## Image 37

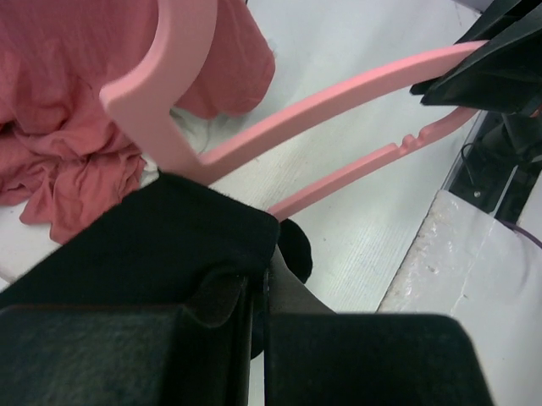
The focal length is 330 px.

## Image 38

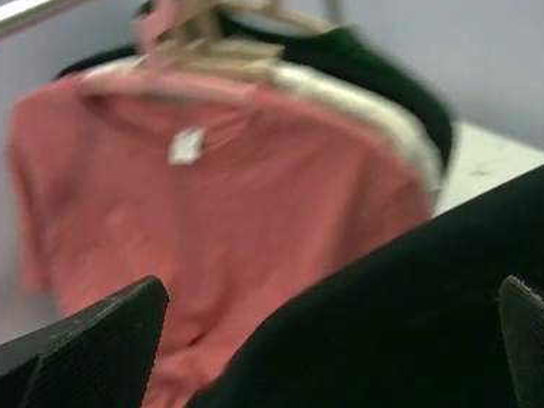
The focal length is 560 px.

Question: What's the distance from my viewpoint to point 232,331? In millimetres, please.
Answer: I'd estimate 649 mm.

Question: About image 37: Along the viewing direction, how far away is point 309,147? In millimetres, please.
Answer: About 529 mm.

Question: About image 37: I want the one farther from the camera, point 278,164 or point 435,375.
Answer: That's point 278,164.

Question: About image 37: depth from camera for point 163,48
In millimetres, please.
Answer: The depth is 103 mm.

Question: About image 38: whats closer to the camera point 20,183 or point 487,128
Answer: Closer: point 20,183

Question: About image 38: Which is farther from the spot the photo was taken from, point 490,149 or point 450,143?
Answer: Farther: point 490,149

